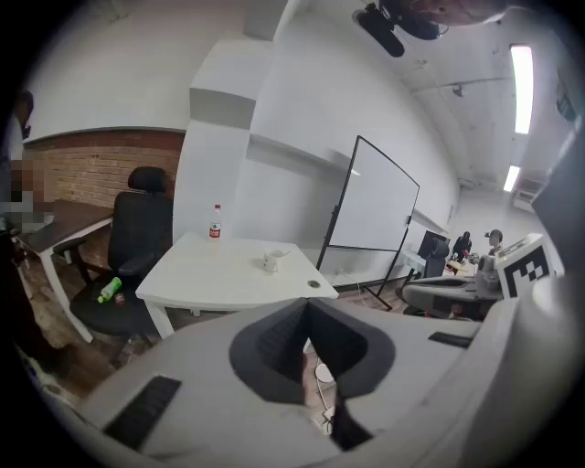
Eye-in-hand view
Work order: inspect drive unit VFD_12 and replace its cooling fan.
Please tell me the depth of the white table located at (209,278) as seen from the camera. I need it in centimetres. Reply in plain English. I'd say 45.5 centimeters.
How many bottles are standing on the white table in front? One bottle.
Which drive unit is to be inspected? VFD_12
Compared with the whiteboard located at (370,214), is the red-capped bottle located at (216,222) closer to the camera? yes
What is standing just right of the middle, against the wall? It is a whiteboard on a black-framed stand.
How far do you reckon the white table located at (209,278) is from the small white cup located at (271,261)? I need it in centimetres. Reply in plain English. Around 26.4 centimeters.
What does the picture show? A wide-angle gripper view of an office-like room with a white table holding a bottle and a cup, a black chair, and a whiteboard on a stand.
